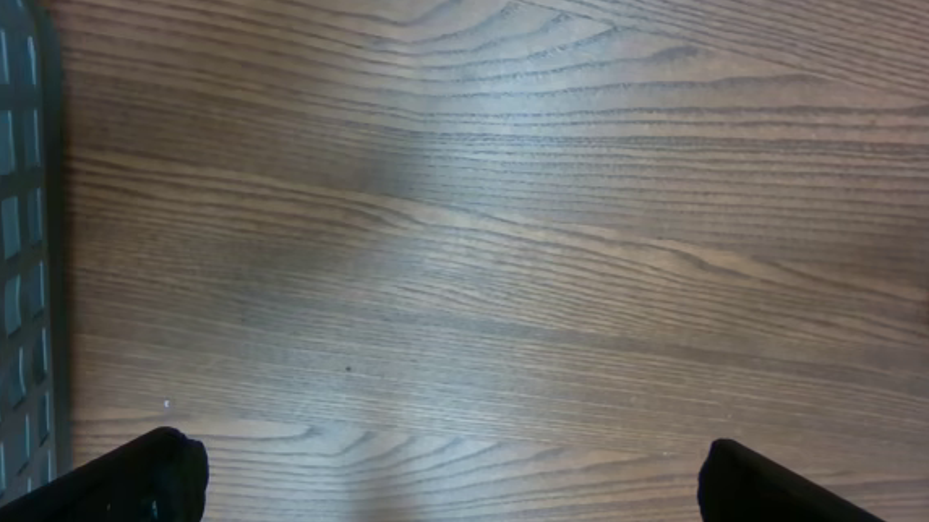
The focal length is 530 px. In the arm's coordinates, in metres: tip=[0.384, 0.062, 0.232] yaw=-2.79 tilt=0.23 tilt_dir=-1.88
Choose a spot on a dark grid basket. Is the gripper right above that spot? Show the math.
Dark grid basket: pixel (0, 449)
Spot straight below the gripper: (393, 224)
Error right in the picture ≈ -0.183 m
Error up in the picture ≈ -0.084 m
Picture right, in the arm's axes = (cos(yaw), sin(yaw)) = (cos(-2.79), sin(-2.79)) = (-0.939, -0.344)
Picture up, in the arm's axes = (-sin(yaw), cos(yaw)) = (0.344, -0.939)
Move = error right × picture right + error up × picture up = -0.183 × (-0.939, -0.344) + (-0.084) × (0.344, -0.939) = (0.143, 0.142) m
Target = tip + move = (0.384, 0.062) + (0.143, 0.142) = (0.527, 0.204) m
Length of the move = √(0.143² + 0.142²) = 0.202 m
Lined up (within 0.02 m)? 0.202 ≥ 0.02, so no
